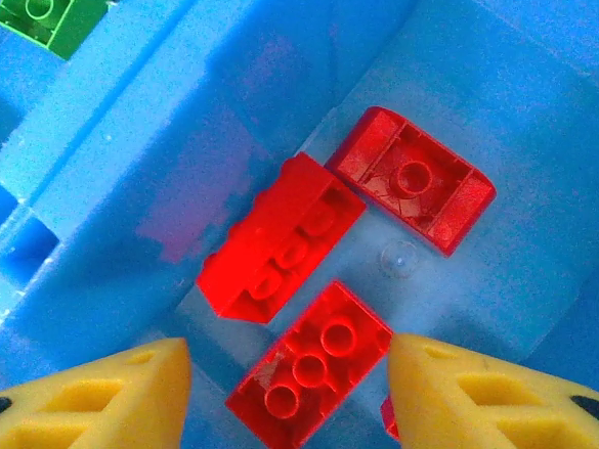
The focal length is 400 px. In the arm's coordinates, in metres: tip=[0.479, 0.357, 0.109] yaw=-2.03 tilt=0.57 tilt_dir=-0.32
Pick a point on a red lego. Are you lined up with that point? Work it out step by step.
Red lego: pixel (339, 339)
Spot straight below the gripper: (303, 315)
Offset right in the picture ~ 0.014 m
Offset up in the picture ~ -0.010 m
Picture right, in the arm's axes = (cos(yaw), sin(yaw)) = (cos(-2.03), sin(-2.03)) = (-0.443, -0.896)
Picture up, in the arm's axes = (-sin(yaw), cos(yaw)) = (0.896, -0.443)
Move = offset right * picture right + offset up * picture up = 0.014 * (-0.443, -0.896) + (-0.010) * (0.896, -0.443) = (-0.015, -0.008) m
New position = tip + move = (0.479, 0.357) + (-0.015, -0.008) = (0.464, 0.349) m
Distance to move = sqrt((-0.015)**2 + (-0.008)**2) = 0.017 m
Lined up (within 0.02 m)? 0.017 < 0.02, so yes
